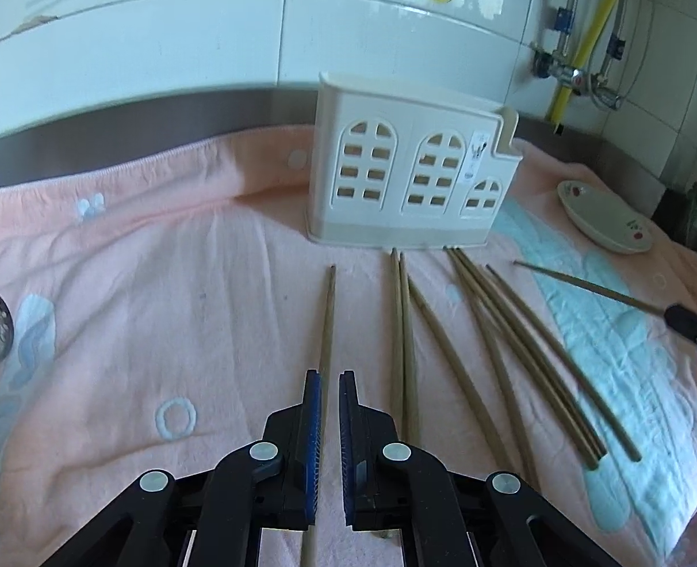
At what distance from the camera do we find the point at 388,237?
323mm

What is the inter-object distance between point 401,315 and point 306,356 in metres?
0.079

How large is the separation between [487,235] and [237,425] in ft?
1.073

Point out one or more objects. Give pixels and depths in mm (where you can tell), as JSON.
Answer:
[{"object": "yellow pipe", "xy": [597, 18]}, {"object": "pink towel", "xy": [154, 277], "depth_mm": 254}, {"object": "white plastic utensil holder", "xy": [408, 185], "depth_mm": 288}, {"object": "white tiled wall", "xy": [143, 35], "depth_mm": 235}, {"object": "single chopstick", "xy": [328, 326], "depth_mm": 250}, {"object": "shallow white dish", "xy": [603, 219], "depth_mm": 470}]

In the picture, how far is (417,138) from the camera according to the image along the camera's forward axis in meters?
0.257

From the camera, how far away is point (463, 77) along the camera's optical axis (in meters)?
0.395

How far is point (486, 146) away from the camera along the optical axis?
272mm

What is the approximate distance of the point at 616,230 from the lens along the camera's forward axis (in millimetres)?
454

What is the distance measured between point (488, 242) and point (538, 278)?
0.226 feet

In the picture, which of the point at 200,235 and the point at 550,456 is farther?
the point at 200,235

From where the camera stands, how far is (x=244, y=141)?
12.60 inches

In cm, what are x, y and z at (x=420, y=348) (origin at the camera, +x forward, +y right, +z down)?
(24.9, 5.2, 4.6)

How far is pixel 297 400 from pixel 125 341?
0.415ft

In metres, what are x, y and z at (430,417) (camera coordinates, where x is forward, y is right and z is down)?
(0.208, 0.052, 0.084)

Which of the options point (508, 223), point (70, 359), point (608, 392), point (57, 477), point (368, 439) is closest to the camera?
point (368, 439)

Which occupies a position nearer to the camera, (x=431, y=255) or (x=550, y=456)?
(x=550, y=456)

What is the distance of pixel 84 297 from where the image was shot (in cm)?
22.1

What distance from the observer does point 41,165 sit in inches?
9.78
